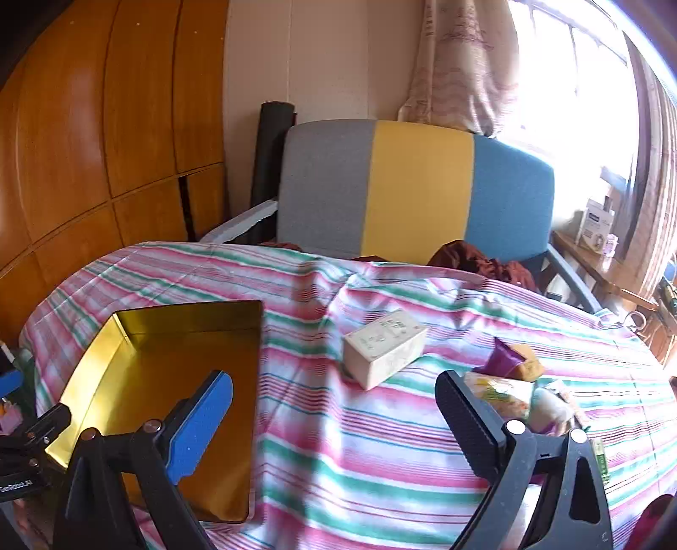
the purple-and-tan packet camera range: 0.267m.
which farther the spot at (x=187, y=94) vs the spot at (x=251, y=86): The spot at (x=251, y=86).
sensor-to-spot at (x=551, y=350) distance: 0.327m.
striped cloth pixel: (x=360, y=456)
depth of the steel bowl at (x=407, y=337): Steel bowl not visible.
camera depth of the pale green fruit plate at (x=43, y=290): Not in view.
